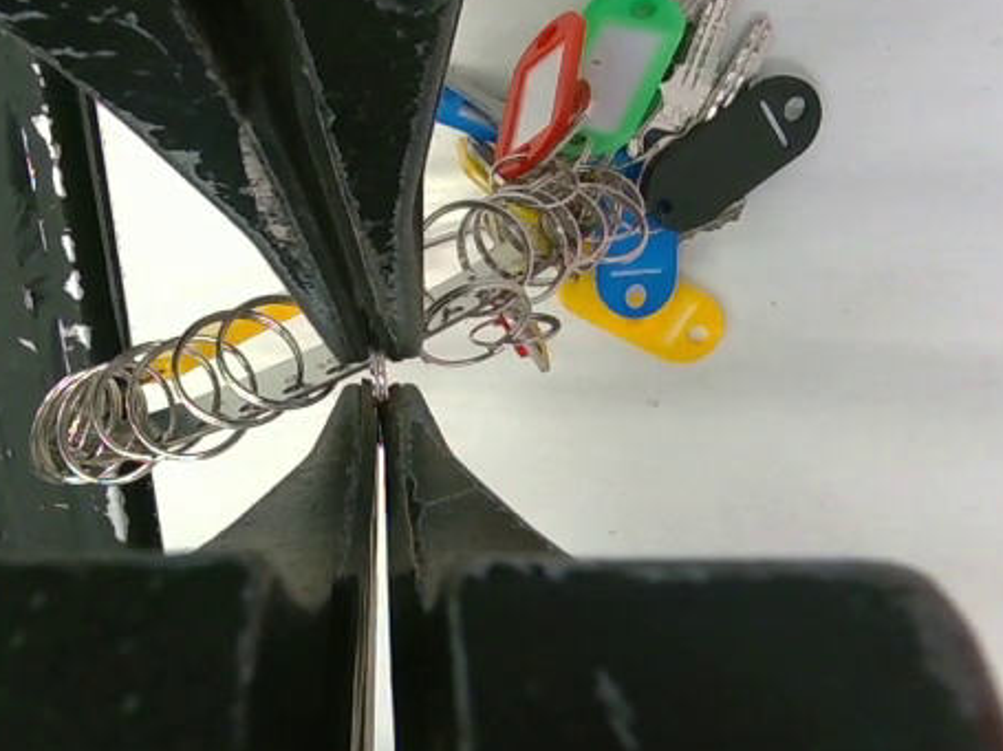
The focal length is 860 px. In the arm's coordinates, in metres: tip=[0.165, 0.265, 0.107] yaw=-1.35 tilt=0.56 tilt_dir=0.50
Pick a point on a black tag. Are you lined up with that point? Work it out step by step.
Black tag: pixel (732, 153)
Going straight down, the gripper lands at: (449, 245)
Offset right in the picture: about 0.070 m
Offset up in the picture: about 0.029 m
Picture right, in the arm's axes = (cos(yaw), sin(yaw)) = (cos(-1.35), sin(-1.35)) = (0.219, -0.976)
Picture up, in the arm's axes = (-sin(yaw), cos(yaw)) = (0.976, 0.219)
Move = offset right * picture right + offset up * picture up = 0.070 * (0.219, -0.976) + 0.029 * (0.976, 0.219) = (0.044, -0.062) m
Goal = tip + move = (0.165, 0.265) + (0.044, -0.062) = (0.209, 0.203) m
Distance to move = sqrt(0.044^2 + (-0.062)^2) = 0.076 m
Lined up (within 0.02 m)? 0.076 >= 0.02, so no
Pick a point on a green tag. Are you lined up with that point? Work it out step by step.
Green tag: pixel (633, 20)
Going straight down, the gripper lands at: (449, 245)
Offset right in the picture: about 0.042 m
Offset up in the picture: about 0.061 m
Picture right, in the arm's axes = (cos(yaw), sin(yaw)) = (cos(-1.35), sin(-1.35)) = (0.219, -0.976)
Picture up, in the arm's axes = (-sin(yaw), cos(yaw)) = (0.976, 0.219)
Move = offset right * picture right + offset up * picture up = 0.042 * (0.219, -0.976) + 0.061 * (0.976, 0.219) = (0.069, -0.028) m
Goal = tip + move = (0.165, 0.265) + (0.069, -0.028) = (0.234, 0.237) m
Distance to move = sqrt(0.069^2 + (-0.028)^2) = 0.074 m
Lined up (within 0.02 m)? 0.074 >= 0.02, so no
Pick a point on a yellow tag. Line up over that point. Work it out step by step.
Yellow tag: pixel (684, 333)
Going straight down, the gripper lands at: (449, 245)
Offset right in the picture: about 0.065 m
Offset up in the picture: about -0.022 m
Picture right, in the arm's axes = (cos(yaw), sin(yaw)) = (cos(-1.35), sin(-1.35)) = (0.219, -0.976)
Picture up, in the arm's axes = (-sin(yaw), cos(yaw)) = (0.976, 0.219)
Move = offset right * picture right + offset up * picture up = 0.065 * (0.219, -0.976) + (-0.022) * (0.976, 0.219) = (-0.007, -0.068) m
Goal = tip + move = (0.165, 0.265) + (-0.007, -0.068) = (0.158, 0.197) m
Distance to move = sqrt((-0.007)^2 + (-0.068)^2) = 0.068 m
Lined up already (within 0.02 m)? 0.068 >= 0.02, so no
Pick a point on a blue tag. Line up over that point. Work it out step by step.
Blue tag: pixel (633, 289)
Going straight down, the gripper lands at: (449, 245)
Offset right in the picture: about 0.049 m
Offset up in the picture: about -0.006 m
Picture right, in the arm's axes = (cos(yaw), sin(yaw)) = (cos(-1.35), sin(-1.35)) = (0.219, -0.976)
Picture up, in the arm's axes = (-sin(yaw), cos(yaw)) = (0.976, 0.219)
Move = offset right * picture right + offset up * picture up = 0.049 * (0.219, -0.976) + (-0.006) * (0.976, 0.219) = (0.005, -0.049) m
Goal = tip + move = (0.165, 0.265) + (0.005, -0.049) = (0.170, 0.216) m
Distance to move = sqrt(0.005^2 + (-0.049)^2) = 0.049 m
Lined up already (within 0.02 m)? 0.049 >= 0.02, so no
